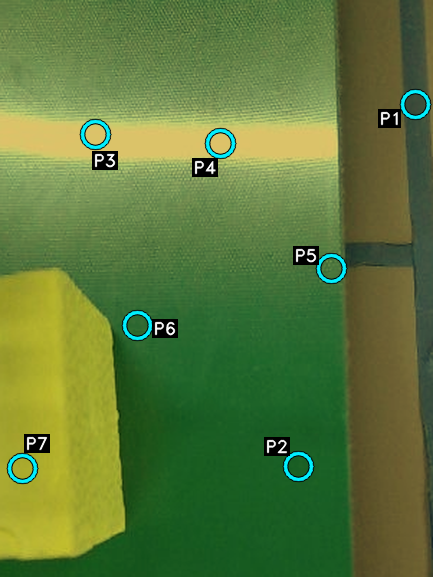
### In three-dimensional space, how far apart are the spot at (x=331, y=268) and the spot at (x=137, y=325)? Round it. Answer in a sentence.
The Euclidean distance from the spot at (x=331, y=268) to the spot at (x=137, y=325) measures 0.06 m.

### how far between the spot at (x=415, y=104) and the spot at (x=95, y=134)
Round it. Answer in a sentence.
Measured point to point, the spot at (x=415, y=104) and the spot at (x=95, y=134) are 0.14 m apart.

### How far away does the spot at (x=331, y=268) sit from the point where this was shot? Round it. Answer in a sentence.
The range from the camera to the spot at (x=331, y=268) is 0.20 m.

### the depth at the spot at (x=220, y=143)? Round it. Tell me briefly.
The depth of the spot at (x=220, y=143) is 0.21 m.

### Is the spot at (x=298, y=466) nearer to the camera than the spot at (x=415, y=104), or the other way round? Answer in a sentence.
Comparing how far the spot at (x=415, y=104) and the spot at (x=298, y=466) are from the camera, the nearer is the spot at (x=298, y=466).

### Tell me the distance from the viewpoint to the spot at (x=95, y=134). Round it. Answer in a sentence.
The distance between the lens and the spot at (x=95, y=134) is 0.21 m.

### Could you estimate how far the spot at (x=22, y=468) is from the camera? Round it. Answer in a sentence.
The picture puts the spot at (x=22, y=468) at a depth of 0.13 m.

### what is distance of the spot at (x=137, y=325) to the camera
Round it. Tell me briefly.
The scene depth at the spot at (x=137, y=325) is 0.19 m.

